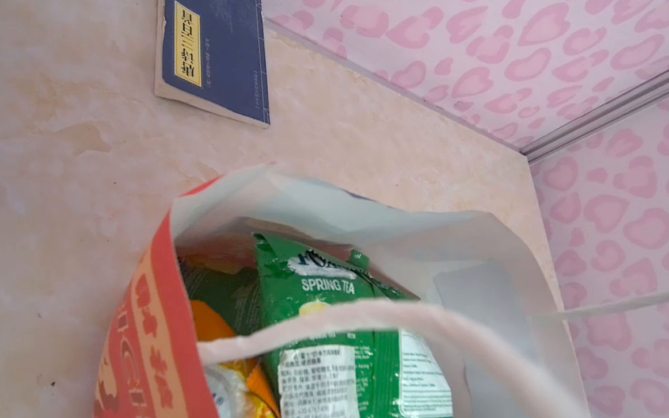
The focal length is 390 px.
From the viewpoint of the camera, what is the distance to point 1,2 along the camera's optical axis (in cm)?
34.2

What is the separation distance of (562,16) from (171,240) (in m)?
0.702

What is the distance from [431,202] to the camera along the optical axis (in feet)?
2.059

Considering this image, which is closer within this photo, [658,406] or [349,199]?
[349,199]

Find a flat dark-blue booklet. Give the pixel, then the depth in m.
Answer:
(213, 33), 0.458 m

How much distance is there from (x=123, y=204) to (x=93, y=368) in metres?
0.132

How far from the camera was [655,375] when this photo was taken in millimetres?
693

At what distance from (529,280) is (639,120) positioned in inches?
31.13

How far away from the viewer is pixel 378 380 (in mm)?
172

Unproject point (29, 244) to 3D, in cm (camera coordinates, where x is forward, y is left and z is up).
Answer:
(28.7, 23.7, -2.6)

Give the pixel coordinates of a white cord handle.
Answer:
(465, 332)

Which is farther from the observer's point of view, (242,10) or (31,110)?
(242,10)

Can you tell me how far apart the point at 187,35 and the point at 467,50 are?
1.466 feet

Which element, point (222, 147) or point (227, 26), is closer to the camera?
point (222, 147)

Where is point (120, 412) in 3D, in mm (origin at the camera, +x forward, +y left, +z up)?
(146, 87, -77)

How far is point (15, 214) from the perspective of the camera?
289 mm

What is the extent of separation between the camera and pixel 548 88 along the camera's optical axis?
0.763 metres

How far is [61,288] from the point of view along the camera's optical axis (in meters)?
0.288

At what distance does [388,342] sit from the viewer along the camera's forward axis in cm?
18.1
